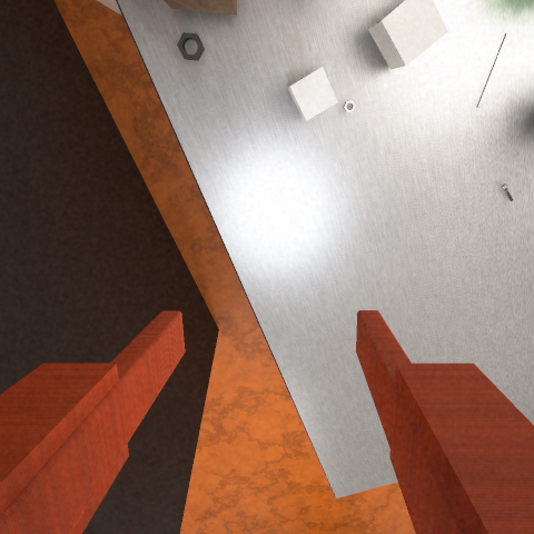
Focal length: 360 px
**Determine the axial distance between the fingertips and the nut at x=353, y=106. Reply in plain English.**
The forward distance from the fingertips along the gripper's axis to the nut at x=353, y=106 is 9.6 in.

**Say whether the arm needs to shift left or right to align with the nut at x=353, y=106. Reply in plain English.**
Aligning the TCP with the nut at x=353, y=106 requires a shift to the right.

